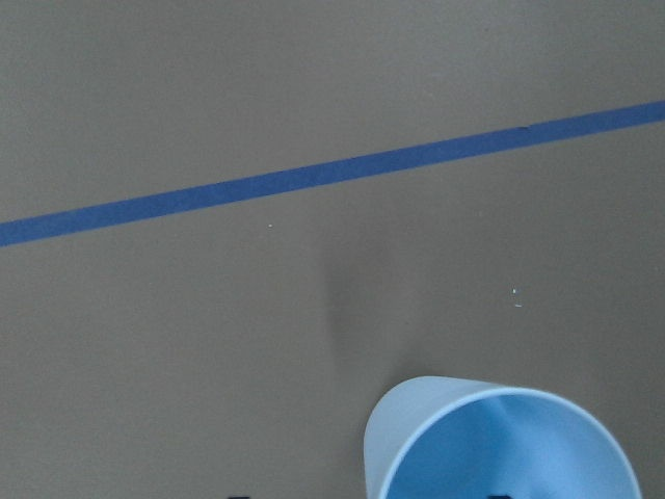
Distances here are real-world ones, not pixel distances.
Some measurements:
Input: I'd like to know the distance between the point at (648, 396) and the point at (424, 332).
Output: 11.4 centimetres
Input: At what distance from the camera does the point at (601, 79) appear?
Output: 24.0 centimetres
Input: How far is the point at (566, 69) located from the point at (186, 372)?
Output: 23.1 centimetres
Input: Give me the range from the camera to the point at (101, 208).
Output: 21.2 centimetres
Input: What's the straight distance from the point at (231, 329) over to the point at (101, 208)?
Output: 7.8 centimetres
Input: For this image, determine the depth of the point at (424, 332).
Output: 22.2 centimetres
